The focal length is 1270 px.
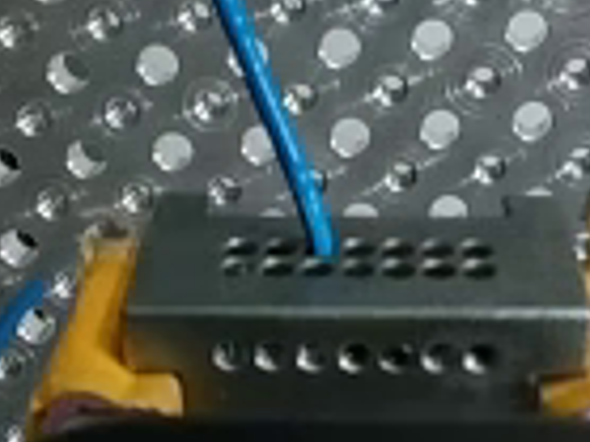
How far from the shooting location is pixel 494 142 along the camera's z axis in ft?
0.92

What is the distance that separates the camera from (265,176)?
11.36 inches

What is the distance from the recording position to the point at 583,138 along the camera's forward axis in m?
0.28

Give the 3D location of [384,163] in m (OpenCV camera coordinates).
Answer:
(0.020, -0.013, 0.284)

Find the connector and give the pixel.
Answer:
[350, 265]

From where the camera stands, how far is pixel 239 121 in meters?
0.28

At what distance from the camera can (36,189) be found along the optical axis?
0.29 m

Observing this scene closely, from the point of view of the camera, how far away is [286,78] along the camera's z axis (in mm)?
279

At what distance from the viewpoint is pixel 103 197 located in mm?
294

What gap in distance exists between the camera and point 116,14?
0.911 ft

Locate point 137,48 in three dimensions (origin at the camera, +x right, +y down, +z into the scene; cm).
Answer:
(-3.4, -3.8, 28.0)
